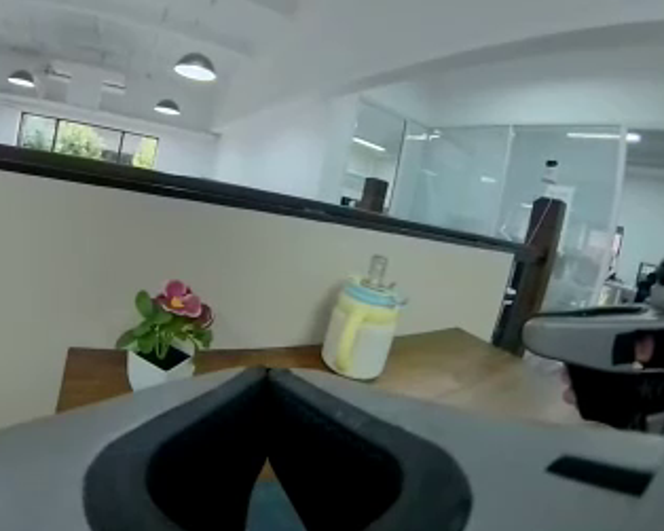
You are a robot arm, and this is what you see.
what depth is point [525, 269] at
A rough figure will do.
Roughly 5 feet from the viewpoint.
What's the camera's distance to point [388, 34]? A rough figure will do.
Roughly 8 feet.
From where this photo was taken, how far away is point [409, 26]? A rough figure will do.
About 7 feet from the camera.
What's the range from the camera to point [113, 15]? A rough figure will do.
Around 9 feet.
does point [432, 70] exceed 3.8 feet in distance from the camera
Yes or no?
yes
